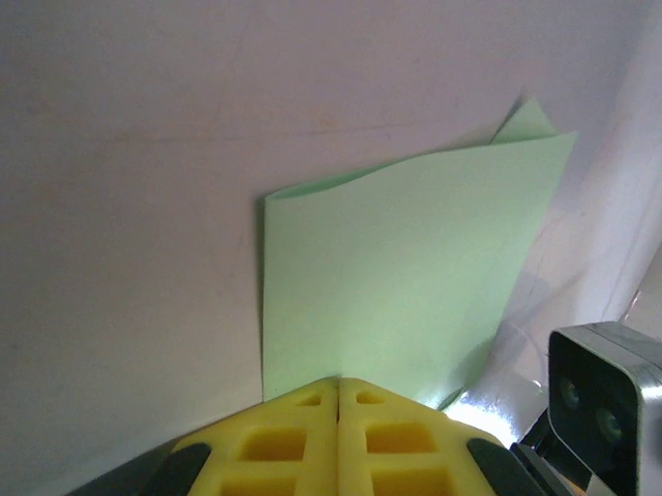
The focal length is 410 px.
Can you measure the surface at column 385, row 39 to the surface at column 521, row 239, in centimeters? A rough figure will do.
10
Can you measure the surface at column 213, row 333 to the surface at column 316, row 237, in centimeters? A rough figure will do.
2
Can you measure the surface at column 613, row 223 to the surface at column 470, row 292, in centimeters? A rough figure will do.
18
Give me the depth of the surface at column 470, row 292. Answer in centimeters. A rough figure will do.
12
